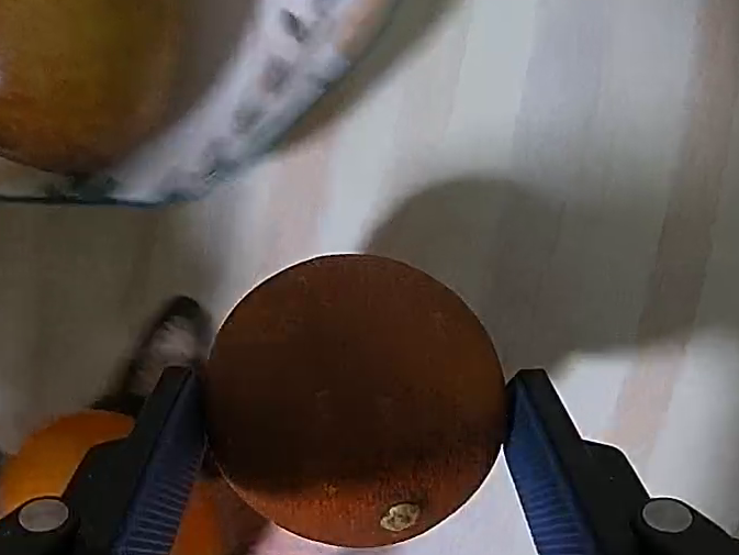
Find the true width of the brown fruit at pixel (354, 383). Report lengths in mm. Number only.
Answer:
49
What depth would a depth sensor at the camera report for the brown fruit at pixel (354, 383)? Report lengths in mm. Number only.
Answer:
99
